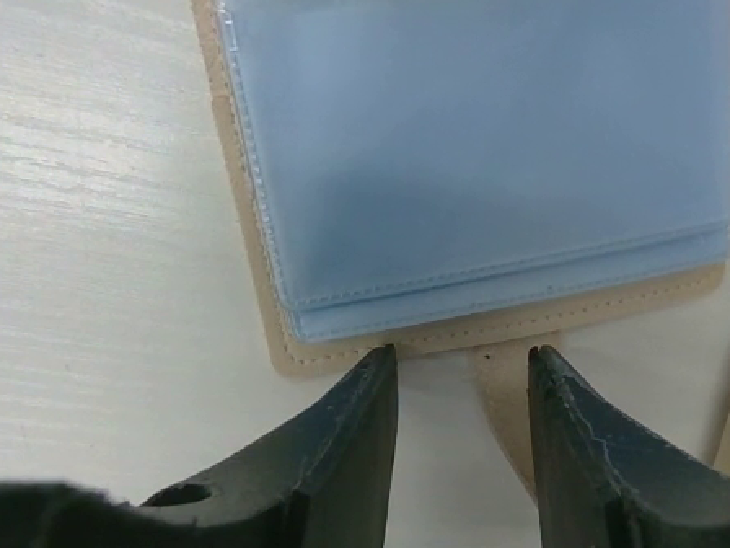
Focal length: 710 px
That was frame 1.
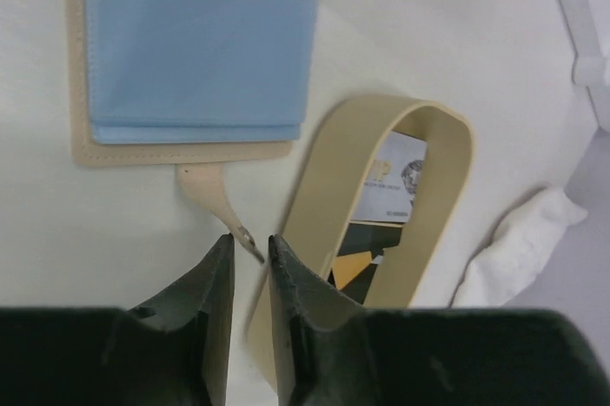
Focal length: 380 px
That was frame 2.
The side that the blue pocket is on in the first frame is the right.
